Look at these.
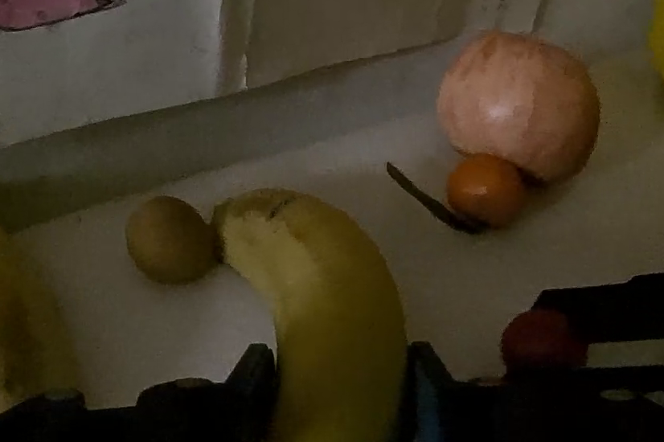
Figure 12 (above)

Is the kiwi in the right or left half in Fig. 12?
left
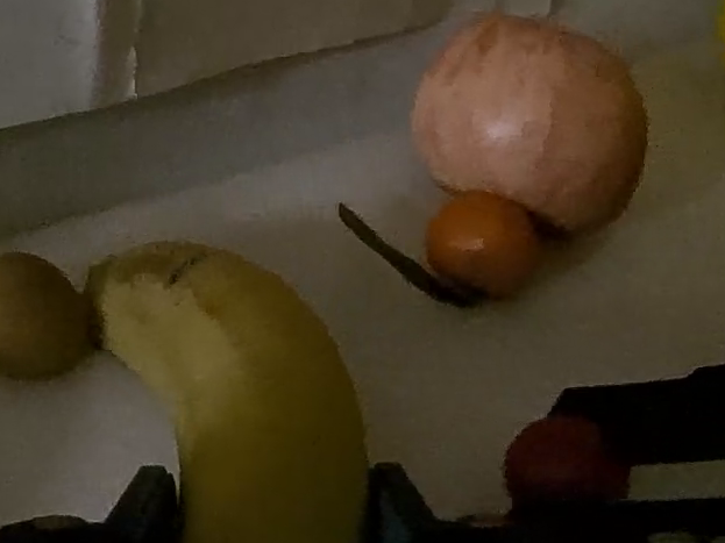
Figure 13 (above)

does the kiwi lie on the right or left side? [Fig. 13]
left
